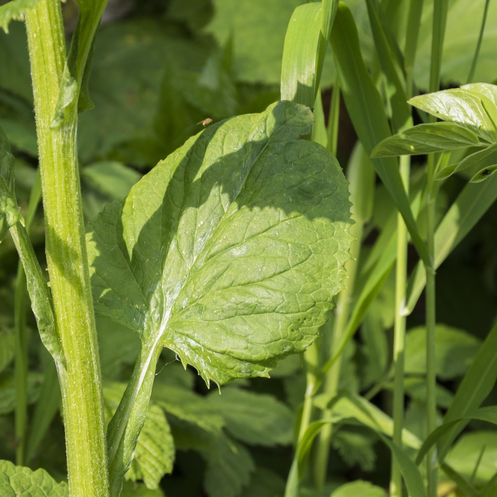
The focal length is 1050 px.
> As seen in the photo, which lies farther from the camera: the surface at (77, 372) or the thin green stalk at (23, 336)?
thin green stalk at (23, 336)
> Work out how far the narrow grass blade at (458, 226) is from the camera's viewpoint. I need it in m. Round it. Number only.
0.49
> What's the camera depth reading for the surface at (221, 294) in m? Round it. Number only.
0.41
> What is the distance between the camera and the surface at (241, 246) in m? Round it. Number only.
0.41
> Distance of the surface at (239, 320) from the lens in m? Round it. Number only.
0.40
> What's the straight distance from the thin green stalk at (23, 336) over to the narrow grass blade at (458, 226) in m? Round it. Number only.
0.21
